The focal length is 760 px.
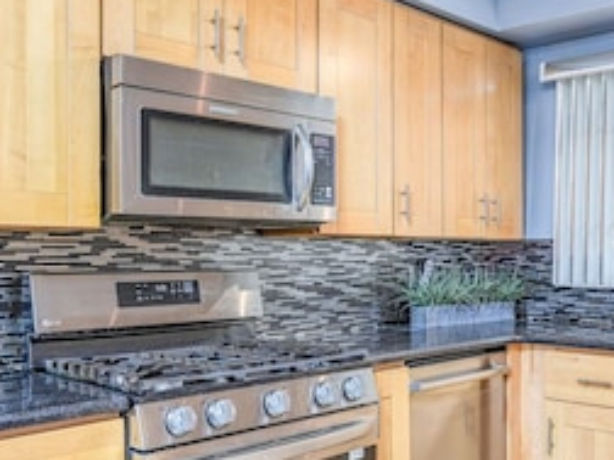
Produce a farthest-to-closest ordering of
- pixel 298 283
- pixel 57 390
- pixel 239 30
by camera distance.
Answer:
pixel 298 283 → pixel 239 30 → pixel 57 390

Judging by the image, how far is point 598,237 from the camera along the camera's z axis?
3353 millimetres

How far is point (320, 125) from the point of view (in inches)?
104

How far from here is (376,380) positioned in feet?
7.96

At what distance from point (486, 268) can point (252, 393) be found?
2.03m

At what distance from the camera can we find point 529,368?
294cm

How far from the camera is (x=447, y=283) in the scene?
3.33 meters

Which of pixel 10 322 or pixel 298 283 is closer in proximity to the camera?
pixel 10 322

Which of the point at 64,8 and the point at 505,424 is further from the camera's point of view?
the point at 505,424

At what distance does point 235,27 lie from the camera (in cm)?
250

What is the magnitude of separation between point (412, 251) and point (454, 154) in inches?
20.0

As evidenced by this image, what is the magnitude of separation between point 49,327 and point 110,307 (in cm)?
19

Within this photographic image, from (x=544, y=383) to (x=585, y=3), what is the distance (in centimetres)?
157

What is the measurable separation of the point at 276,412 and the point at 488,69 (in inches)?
82.3

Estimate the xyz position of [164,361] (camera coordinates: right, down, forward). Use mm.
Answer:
(-383, 369, 2200)

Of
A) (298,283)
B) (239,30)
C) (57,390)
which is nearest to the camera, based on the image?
(57,390)

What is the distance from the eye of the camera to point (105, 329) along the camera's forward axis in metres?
2.42

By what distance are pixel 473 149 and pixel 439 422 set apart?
4.27 feet

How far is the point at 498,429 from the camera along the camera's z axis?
288 centimetres

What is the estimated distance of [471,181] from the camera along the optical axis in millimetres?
3355

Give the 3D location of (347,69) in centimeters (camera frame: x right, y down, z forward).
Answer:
(16, -59, 285)

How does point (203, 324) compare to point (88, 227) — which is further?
point (203, 324)

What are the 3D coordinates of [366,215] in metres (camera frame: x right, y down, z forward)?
(0.24, -0.05, 2.90)
